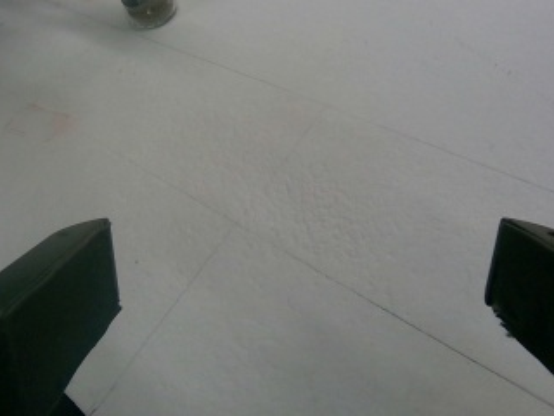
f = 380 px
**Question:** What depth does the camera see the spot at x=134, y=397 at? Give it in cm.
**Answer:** 16.3 cm.

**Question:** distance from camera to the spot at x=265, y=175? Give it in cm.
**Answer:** 21.0 cm.

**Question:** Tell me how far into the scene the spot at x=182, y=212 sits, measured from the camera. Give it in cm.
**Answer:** 20.6 cm.

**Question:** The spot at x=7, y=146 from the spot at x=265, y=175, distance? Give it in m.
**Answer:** 0.181 m.

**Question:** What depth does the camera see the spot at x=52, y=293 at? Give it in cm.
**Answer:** 6.4 cm.

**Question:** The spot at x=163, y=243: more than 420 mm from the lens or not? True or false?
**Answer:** False.

